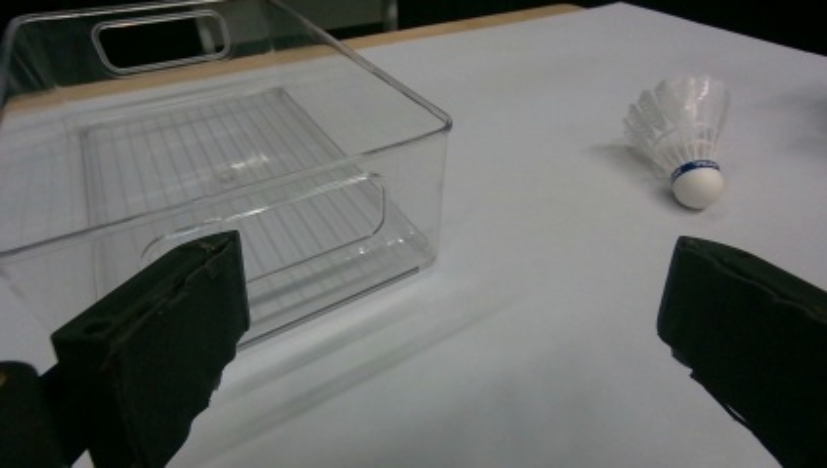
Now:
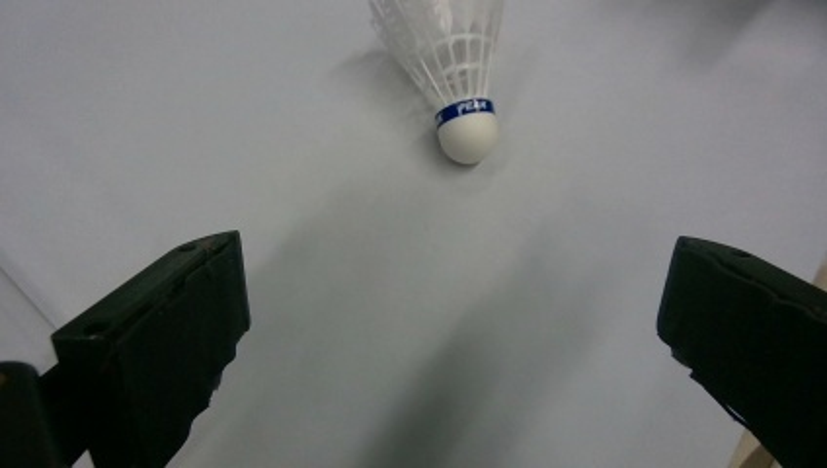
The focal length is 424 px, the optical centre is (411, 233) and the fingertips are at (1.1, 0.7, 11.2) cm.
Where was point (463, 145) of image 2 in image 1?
[694, 191]
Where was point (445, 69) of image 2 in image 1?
[687, 141]
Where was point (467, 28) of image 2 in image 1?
[706, 120]
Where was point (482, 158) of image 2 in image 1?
[708, 205]
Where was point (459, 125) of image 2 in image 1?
[696, 174]
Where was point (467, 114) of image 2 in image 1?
[703, 168]
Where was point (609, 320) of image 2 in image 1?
out of view
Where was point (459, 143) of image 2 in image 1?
[692, 189]
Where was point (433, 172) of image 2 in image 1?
[665, 210]
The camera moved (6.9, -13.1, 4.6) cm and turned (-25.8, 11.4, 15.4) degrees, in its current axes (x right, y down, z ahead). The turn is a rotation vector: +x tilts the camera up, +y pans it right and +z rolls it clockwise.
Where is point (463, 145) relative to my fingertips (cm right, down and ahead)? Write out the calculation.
Same point in image 1: (694, 191)
Lens distortion: small
Without the rotation = (694, 191) rotated by (25.8, -11.4, -15.4) degrees = (577, -82)
Disparity in y = -82 - 145 = -227 px
Pixels from centre = -82 - 233 = -315 px
Depth = (focal length * move down - pixels from centre * move ahead) / disparity = (424 * (-13.1) - (-315) * 4.6) / (-227) = (-5554.4 - (-1449)) / (-227) = -4105.4 / (-227) = 18.1 cm
Right of the camera = (x - centre x) * depth / focal length = (463 - 411) * 18.1 / 424 = 2.2 cm
Down from the camera = (y - centre y) * depth / focal length = (145 - 233) * 18.1 / 424 = -3.8 cm
Offset = (right, down, depth) - fingertips = (2.2, -3.8, 18.1) - (1.1, 0.7, 11.2) = (1.1, -4.5, 6.9) cm
If I closed now, would that point be between the fingertips? no
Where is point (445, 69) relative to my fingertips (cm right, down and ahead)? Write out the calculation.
Same point in image 1: (687, 141)
Lens distortion: small
Without the rotation = (687, 141) rotated by (25.8, -11.4, -15.4) degrees = (568, -150)
Disparity in y = -150 - 69 = -219 px
Pixels from centre = -150 - 233 = -383 px
Depth = (focal length * move down - pixels from centre * move ahead) / disparity = (424 * (-13.1) - (-383) * 4.6) / (-219) = (-5554.4 - (-1761.8)) / (-219) = -3792.6 / (-219) = 17.3 cm
Right of the camera = (x - centre x) * depth / focal length = (445 - 411) * 17.3 / 424 = 1.4 cm
Down from the camera = (y - centre y) * depth / focal length = (69 - 233) * 17.3 / 424 = -6.7 cm
Offset = (right, down, depth) - fingertips = (1.4, -6.7, 17.3) - (1.1, 0.7, 11.2) = (0.3, -7.4, 6.1) cm
If I closed now, would that point be between the fingertips? no
